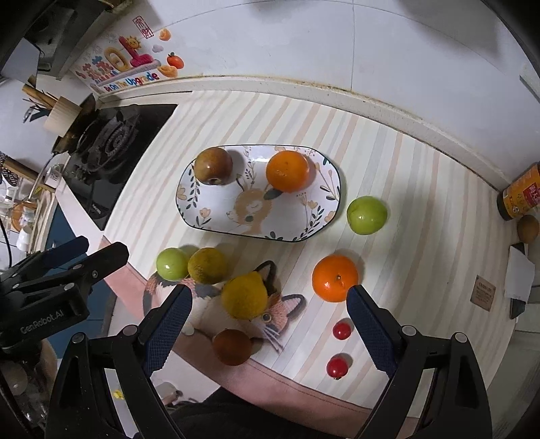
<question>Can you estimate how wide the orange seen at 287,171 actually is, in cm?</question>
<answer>6.2</answer>
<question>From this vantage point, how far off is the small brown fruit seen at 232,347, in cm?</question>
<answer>24.3</answer>
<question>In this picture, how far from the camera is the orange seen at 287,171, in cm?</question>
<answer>28.1</answer>
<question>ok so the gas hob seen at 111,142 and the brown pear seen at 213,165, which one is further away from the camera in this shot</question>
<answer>gas hob</answer>
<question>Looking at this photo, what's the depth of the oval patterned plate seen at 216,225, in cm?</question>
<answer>32.5</answer>
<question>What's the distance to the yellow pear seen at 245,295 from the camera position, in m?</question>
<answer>0.250</answer>
